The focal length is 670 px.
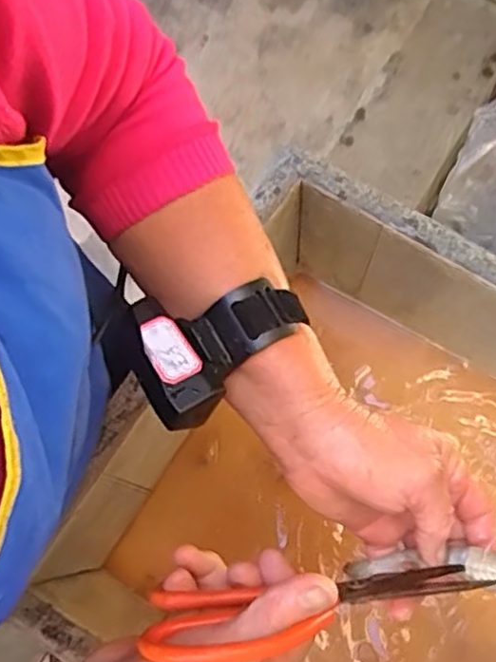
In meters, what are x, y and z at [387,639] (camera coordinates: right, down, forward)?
(0.136, 0.301, 0.628)

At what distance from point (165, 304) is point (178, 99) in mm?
110

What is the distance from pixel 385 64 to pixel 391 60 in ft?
0.054

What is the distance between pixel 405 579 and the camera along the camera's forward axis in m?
0.355

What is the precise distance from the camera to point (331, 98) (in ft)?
5.111

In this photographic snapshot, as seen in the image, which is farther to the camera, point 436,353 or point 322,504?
point 436,353

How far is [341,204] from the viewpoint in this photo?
1.957 ft

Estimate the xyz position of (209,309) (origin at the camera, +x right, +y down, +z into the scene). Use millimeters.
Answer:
(-20, -11, 370)

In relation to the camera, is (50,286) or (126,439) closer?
(50,286)

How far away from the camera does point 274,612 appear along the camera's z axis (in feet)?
0.984

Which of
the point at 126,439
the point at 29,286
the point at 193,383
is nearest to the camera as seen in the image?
the point at 29,286

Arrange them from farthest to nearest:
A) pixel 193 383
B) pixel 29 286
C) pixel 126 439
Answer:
pixel 126 439
pixel 193 383
pixel 29 286

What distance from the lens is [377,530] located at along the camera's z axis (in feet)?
1.279

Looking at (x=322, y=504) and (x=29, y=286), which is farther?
(x=322, y=504)

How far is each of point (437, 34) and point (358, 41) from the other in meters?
0.179

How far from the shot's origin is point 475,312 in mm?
616

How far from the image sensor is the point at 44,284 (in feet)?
0.883

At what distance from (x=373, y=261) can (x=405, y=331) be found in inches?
4.55

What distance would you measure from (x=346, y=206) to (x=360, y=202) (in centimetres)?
1.3

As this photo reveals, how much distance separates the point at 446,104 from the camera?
150.3cm

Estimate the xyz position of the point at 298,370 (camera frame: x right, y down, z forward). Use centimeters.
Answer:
(2.8, 2.2, 36.0)

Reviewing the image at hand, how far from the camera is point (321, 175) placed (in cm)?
59.5

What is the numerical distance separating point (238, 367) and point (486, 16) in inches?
59.66
